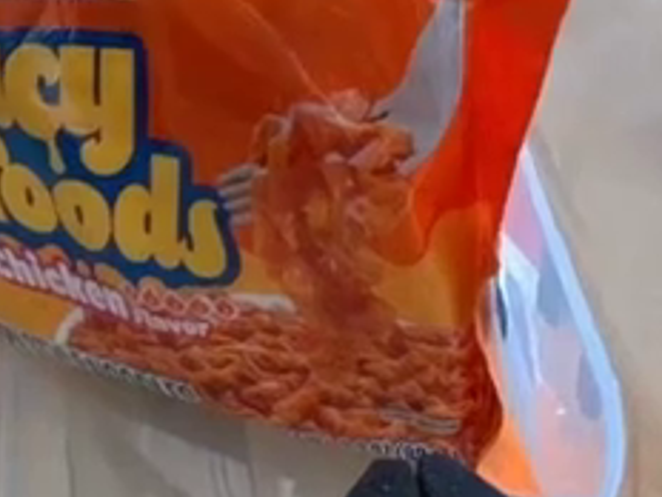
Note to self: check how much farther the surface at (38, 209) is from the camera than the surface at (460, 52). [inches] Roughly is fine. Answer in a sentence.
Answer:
In this image, the surface at (38, 209) is behind the surface at (460, 52) by roughly 2 in.
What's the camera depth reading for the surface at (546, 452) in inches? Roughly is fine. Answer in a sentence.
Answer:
The surface at (546, 452) appears at a camera distance of 7 in.
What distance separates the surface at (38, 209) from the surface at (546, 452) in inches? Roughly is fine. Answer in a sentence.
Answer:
The distance from the surface at (38, 209) to the surface at (546, 452) is 4 in.
